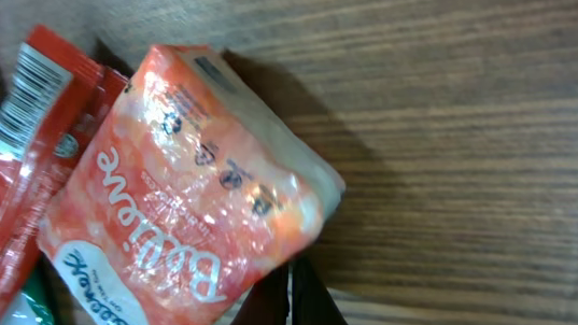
How much lateral travel brings the tool tip in line with the red packet near column 47, row 119? Use a full sentence.
Answer:
Laterally, the red packet near column 47, row 119 lies away from the gripper tips by 7.1 centimeters to the left.
How far ahead along the tool axis is the red packet near column 47, row 119 from the TCP? Use a full sentence.
Answer:
The approach depth from the fingertips to the red packet near column 47, row 119 is about 2.3 centimeters.
Tell me whether the hand should shift up or down, as the wrist camera sees it, to point at the red packet near column 47, row 119. Use a full sentence.
Answer:
Pointing the TCP at the red packet near column 47, row 119 means moving it in the image up.
